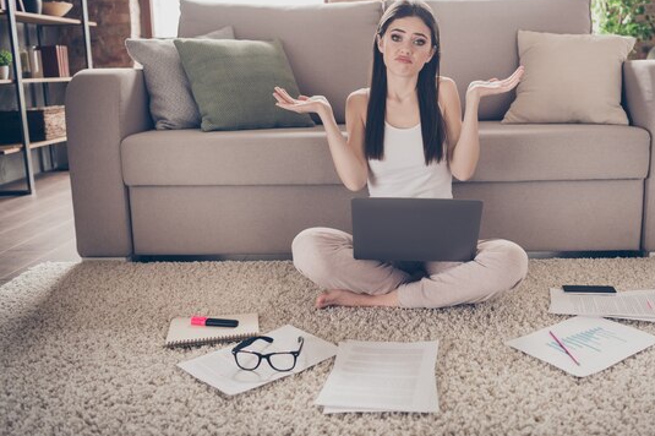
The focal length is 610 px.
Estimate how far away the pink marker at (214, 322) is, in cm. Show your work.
Edges: (190, 320), (238, 323)
Actual span across the view ≈ 12.3 cm
Apparent span = sqrt((238 - 190)^2 + (323 - 320)^2) = 48 px
Distance = focal length * actual span / apparent span = 610 * 12.3 / 48 = 156.3 cm
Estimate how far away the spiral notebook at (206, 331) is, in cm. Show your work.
Edges: (166, 332), (259, 325)
Actual span across the view ≈ 22.9 cm
Apparent span = sqrt((259 - 166)^2 + (332 - 325)^2) = 93 px
Distance = focal length * actual span / apparent span = 610 * 22.9 / 93 = 150.2 cm
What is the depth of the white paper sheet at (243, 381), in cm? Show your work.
Edges: (177, 365), (336, 346)
Actual span across the view ≈ 35.1 cm
Apparent span = sqrt((336 - 177)^2 + (365 - 346)^2) = 160 px
Distance = focal length * actual span / apparent span = 610 * 35.1 / 160 = 133.8 cm
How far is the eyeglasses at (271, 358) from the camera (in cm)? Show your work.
Edges: (231, 352), (301, 353)
Actual span across the view ≈ 15.6 cm
Apparent span = sqrt((301 - 231)^2 + (353 - 352)^2) = 70 px
Distance = focal length * actual span / apparent span = 610 * 15.6 / 70 = 135.9 cm
